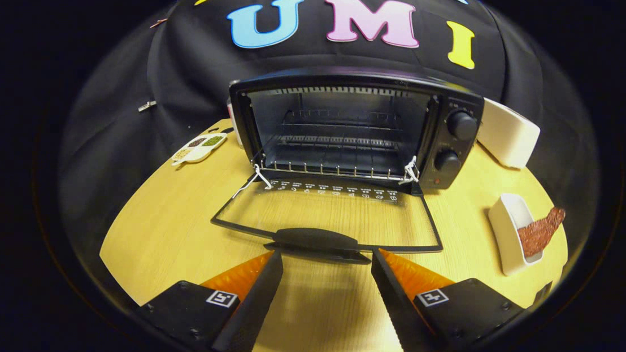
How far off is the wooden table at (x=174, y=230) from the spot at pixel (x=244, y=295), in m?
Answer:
0.248 meters
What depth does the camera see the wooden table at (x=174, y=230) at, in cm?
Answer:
23.0 centimeters
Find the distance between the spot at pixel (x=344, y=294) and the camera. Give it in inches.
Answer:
5.8 inches
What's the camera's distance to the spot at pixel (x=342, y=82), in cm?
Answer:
16.9 centimeters
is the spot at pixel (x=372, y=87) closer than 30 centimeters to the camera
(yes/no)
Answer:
yes
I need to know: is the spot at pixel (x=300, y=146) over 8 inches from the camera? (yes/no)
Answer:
yes
